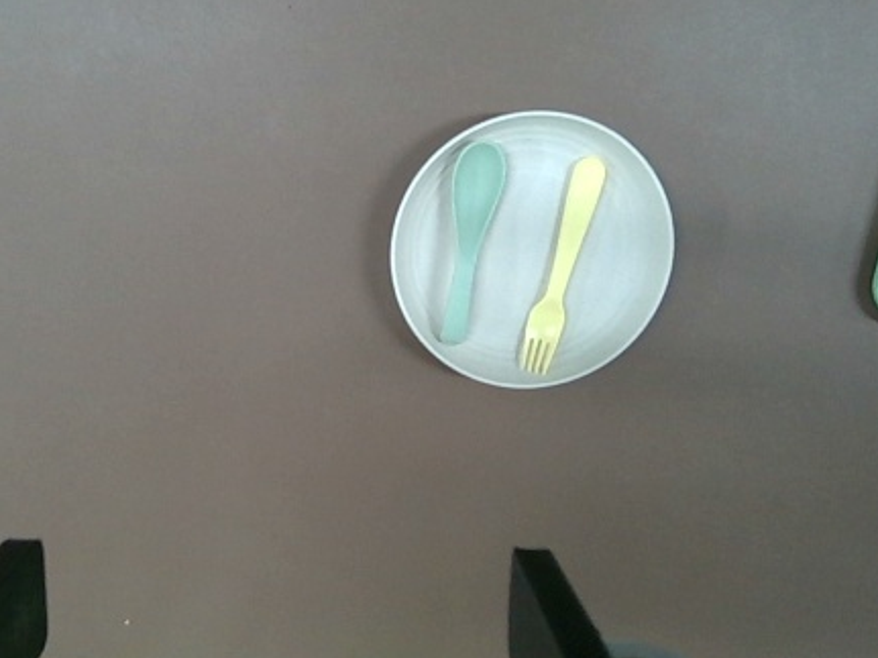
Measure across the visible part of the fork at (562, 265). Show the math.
Actual size ≈ 16.3 cm
Endpoints: (530, 371), (596, 157)
Size in pixels = sqrt((596 - 530)^2 + (371 - 157)^2) = 224 px
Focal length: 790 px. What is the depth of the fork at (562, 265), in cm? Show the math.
Depth = focal length * actual size / size in pixels = 790 * 16.3 / 224 = 57.5 cm
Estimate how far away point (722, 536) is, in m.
0.628
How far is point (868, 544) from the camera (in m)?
0.626
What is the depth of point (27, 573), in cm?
14.3
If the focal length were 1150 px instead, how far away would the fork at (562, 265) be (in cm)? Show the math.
Depth = focal length * actual size / size in pixels = 1150 * 16.3 / 224 = 83.7 cm
